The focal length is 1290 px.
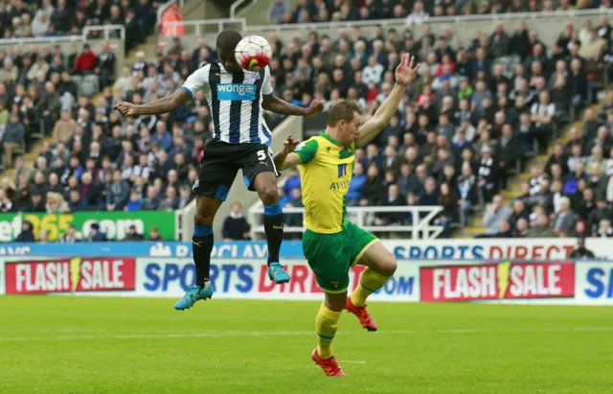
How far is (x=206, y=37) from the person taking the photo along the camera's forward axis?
122 feet

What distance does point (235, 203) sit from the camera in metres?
29.8

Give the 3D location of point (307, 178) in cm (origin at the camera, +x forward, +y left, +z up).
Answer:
(1193, -1, 17)

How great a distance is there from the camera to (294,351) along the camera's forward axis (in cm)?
1508

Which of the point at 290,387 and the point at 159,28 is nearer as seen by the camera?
the point at 290,387

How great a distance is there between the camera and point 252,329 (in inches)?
738

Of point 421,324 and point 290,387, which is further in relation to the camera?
point 421,324

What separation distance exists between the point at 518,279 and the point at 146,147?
12.3 metres

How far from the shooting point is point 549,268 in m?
24.4

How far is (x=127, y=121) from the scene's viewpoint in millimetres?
35156

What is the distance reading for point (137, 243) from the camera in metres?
30.6

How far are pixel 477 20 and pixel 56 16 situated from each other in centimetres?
1436

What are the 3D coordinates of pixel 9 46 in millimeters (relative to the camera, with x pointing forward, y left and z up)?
(40188, 9234, 4669)

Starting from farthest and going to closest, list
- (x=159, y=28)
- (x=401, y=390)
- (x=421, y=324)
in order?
(x=159, y=28) > (x=421, y=324) > (x=401, y=390)

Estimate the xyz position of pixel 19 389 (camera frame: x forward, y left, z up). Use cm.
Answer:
(1082, 240, -161)

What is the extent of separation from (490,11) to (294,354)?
19.9 metres

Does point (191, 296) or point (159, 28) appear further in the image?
point (159, 28)

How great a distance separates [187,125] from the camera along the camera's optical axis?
109ft

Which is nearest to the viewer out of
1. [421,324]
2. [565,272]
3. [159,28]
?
[421,324]

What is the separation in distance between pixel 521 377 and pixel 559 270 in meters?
12.7

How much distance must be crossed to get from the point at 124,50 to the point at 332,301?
93.7 feet

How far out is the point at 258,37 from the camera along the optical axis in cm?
1145

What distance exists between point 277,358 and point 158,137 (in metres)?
19.9
